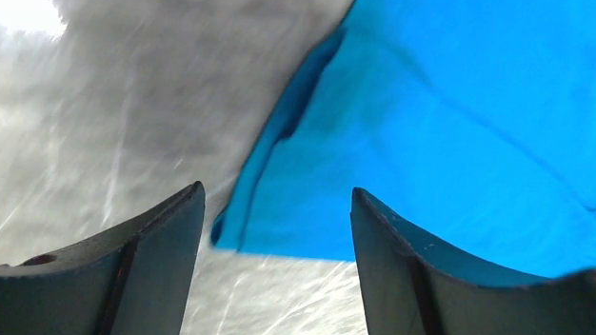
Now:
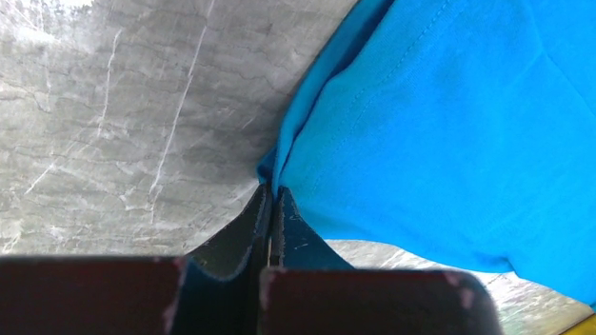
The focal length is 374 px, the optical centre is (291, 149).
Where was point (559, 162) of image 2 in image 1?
[474, 170]
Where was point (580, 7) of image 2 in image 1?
[448, 49]
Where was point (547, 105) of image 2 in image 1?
[446, 125]
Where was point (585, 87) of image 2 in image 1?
[475, 108]
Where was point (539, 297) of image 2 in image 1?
hidden
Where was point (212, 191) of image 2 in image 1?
hidden
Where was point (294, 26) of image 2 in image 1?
[202, 88]
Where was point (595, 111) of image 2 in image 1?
[492, 127]
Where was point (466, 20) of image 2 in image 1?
[348, 69]
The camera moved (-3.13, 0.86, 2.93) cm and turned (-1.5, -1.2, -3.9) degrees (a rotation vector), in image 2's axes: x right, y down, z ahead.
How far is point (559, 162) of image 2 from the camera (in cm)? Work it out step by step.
Same point in image 1: (474, 170)
Lens distortion: small
Corrected for the turn = (474, 170) rotated by (1.5, 1.2, 3.9) degrees = (482, 173)
Shift in x = 482 - 559 = -77 px
Pixels from centre = 482 - 291 = 191 px
Depth = (focal length · move right - pixels from centre · move ahead) / shift = (374 · (-3.13) - 191 · 2.93) / (-77) = (-1170.62 - 559.63) / (-77) = -1730.25 / (-77) = 22.5 cm
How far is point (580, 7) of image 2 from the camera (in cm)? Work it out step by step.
Same point in image 1: (448, 49)
Lens distortion: small
Corrected for the turn = (448, 49) rotated by (1.5, 1.2, 3.9) degrees = (465, 49)
Shift in x = 465 - 580 = -115 px
Pixels from centre = 465 - 291 = 174 px
Depth = (focal length · move right - pixels from centre · move ahead) / shift = (374 · (-3.13) - 174 · 2.93) / (-115) = (-1170.62 - 509.82) / (-115) = -1680.44 / (-115) = 14.6 cm
